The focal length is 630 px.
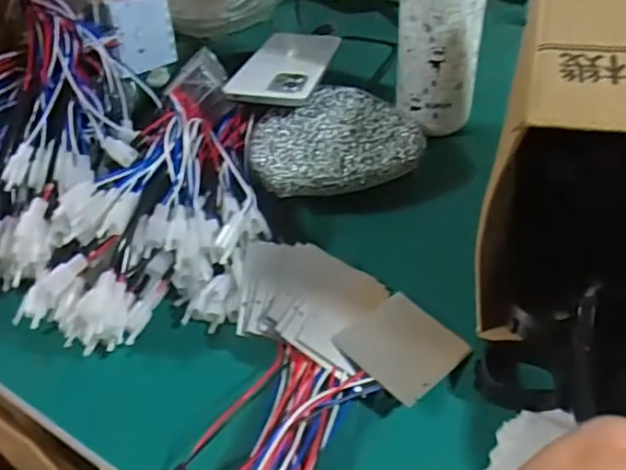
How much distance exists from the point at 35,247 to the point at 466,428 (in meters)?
0.276

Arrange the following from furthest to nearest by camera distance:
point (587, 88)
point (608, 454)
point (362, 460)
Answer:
point (362, 460)
point (587, 88)
point (608, 454)

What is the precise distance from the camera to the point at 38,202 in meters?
0.384

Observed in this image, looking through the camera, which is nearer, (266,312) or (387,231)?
(266,312)

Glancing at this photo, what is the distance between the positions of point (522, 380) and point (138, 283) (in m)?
0.242

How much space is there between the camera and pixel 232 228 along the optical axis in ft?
1.335

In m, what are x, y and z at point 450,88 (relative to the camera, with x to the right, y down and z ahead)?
(0.108, -0.115, 0.496)

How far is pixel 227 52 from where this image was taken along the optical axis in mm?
658

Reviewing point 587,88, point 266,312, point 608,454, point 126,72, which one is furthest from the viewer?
point 126,72

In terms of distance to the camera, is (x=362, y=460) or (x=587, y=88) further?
(x=362, y=460)

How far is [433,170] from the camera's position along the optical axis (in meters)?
0.512

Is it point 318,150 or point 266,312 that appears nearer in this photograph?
point 266,312

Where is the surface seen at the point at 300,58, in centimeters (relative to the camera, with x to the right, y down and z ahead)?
(-1.1, -14.8, 52.7)

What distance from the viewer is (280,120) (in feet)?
1.608

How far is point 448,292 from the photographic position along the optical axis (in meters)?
0.414

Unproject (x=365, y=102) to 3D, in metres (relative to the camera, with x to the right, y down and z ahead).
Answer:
(0.043, -0.107, 0.509)

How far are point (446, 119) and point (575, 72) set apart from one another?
205 millimetres

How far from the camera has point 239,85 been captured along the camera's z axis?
19.28 inches

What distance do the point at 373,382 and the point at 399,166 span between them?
17.3 cm

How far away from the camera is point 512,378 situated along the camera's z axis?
36.7 centimetres

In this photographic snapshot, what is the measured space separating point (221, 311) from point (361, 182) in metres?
0.139

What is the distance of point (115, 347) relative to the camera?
15.23 inches

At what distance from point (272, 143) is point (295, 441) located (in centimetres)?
22.9
